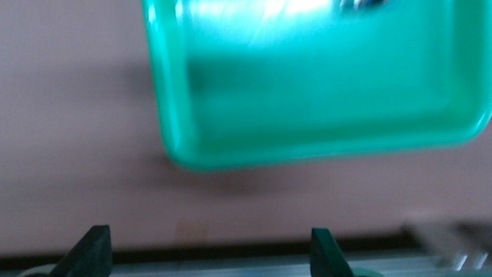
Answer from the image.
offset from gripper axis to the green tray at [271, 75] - Right 4.0 centimetres / up 7.6 centimetres
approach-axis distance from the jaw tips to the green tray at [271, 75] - 12.2 centimetres
